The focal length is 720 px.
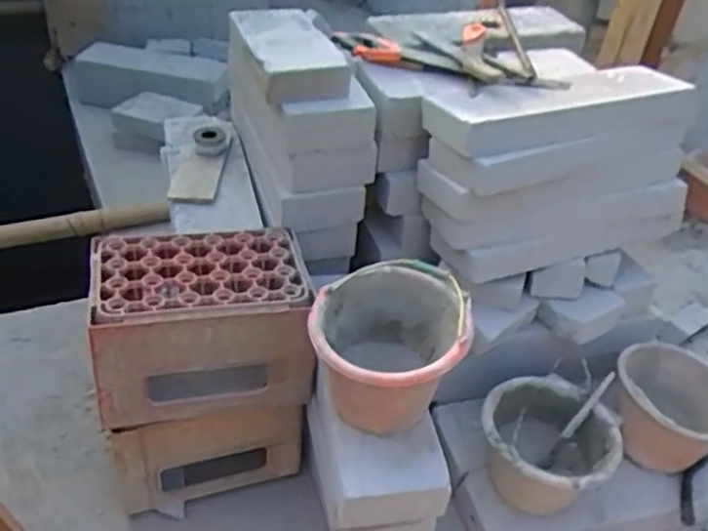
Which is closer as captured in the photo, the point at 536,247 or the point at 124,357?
the point at 124,357

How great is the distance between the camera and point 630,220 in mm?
1785

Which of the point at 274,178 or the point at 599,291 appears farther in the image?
the point at 599,291

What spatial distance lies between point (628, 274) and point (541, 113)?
54.9 centimetres

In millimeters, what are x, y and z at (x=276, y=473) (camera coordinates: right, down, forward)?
(-190, 509, 1769)

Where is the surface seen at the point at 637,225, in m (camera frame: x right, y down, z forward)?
(0.708, -0.099, 1.806)

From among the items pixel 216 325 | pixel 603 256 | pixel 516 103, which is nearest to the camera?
pixel 216 325

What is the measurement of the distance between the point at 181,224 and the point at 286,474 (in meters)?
0.663

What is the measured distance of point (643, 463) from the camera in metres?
1.789

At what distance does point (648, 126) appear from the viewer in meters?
1.708

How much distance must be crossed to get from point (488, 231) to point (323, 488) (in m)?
0.675

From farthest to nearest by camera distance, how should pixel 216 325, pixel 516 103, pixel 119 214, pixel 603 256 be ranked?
pixel 119 214
pixel 603 256
pixel 516 103
pixel 216 325

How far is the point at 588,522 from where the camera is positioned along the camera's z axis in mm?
1681

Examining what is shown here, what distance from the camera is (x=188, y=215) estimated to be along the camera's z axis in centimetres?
175.0

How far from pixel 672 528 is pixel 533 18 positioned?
141.7cm

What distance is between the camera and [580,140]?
5.237ft

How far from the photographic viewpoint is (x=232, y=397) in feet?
5.087

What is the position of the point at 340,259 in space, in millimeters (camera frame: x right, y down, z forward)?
(-33, -16, 1800)

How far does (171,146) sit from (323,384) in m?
0.899

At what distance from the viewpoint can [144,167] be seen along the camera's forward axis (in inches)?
112.35

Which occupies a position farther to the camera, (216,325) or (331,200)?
(331,200)

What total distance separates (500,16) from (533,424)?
113.2cm

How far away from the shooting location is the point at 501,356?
1.839 metres
